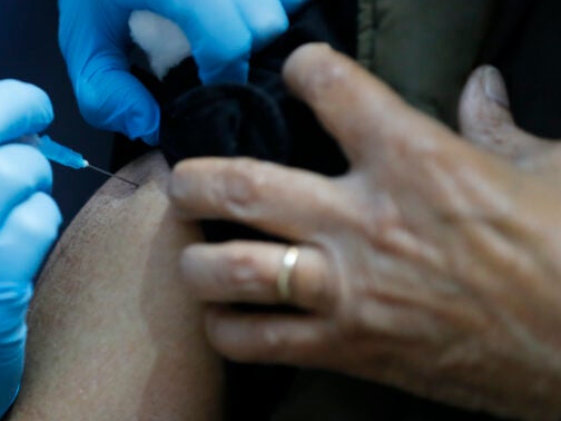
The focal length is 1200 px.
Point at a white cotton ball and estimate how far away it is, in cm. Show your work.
Pixel: (159, 40)
Opposite edges: (135, 11), (177, 64)
Size in pixels = √((177 - 135)² + (64 - 11)²) = 68 px
True size ≈ 2.5 cm
Depth = focal length · true size / size in pixels = 1200 · 2.5 / 68 = 44.1 cm
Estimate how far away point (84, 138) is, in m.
0.57
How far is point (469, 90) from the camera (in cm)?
38.9
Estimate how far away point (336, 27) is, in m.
0.41
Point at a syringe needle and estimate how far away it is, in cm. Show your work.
Pixel: (111, 175)
Opposite edges: (88, 166), (138, 186)
Size in pixels = √((138 - 88)² + (186 - 166)²) = 54 px
True size ≈ 2.0 cm
Depth = focal length · true size / size in pixels = 1200 · 2.0 / 54 = 44.4 cm
